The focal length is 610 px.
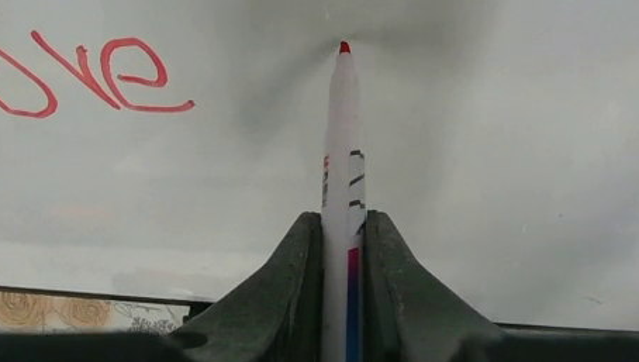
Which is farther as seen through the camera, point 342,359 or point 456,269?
point 456,269

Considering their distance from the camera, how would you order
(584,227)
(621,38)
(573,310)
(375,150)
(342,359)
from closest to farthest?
(342,359) < (621,38) < (375,150) < (584,227) < (573,310)

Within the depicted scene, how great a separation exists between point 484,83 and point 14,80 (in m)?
0.155

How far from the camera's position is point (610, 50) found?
0.172 meters

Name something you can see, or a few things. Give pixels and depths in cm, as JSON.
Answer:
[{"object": "slim white marker", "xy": [342, 173], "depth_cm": 14.1}]

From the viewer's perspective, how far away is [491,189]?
236 millimetres

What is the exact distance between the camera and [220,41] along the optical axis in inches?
7.22

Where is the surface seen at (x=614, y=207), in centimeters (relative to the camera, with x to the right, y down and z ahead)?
(11.9, 1.1, 23.9)

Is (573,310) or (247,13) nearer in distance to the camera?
(247,13)

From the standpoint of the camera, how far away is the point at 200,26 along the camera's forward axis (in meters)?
0.179

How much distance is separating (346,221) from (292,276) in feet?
0.103

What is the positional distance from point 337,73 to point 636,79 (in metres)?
0.094

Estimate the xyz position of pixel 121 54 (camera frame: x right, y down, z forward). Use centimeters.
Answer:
(-6.1, -4.0, 19.1)

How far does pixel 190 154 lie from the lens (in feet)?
0.763

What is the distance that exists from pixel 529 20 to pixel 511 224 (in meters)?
0.112

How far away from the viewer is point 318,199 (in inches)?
9.89

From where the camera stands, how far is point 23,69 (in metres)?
0.200

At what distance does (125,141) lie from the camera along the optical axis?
0.229 metres
